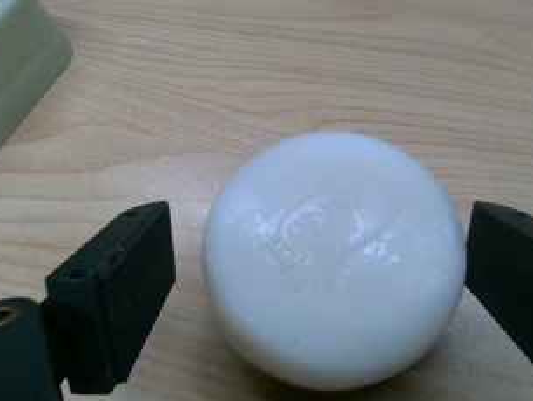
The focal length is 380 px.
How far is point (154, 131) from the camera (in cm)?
15.1
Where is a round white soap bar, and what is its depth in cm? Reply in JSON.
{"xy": [335, 239], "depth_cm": 8.7}
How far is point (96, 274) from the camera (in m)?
0.063
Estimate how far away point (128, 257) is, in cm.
7.2
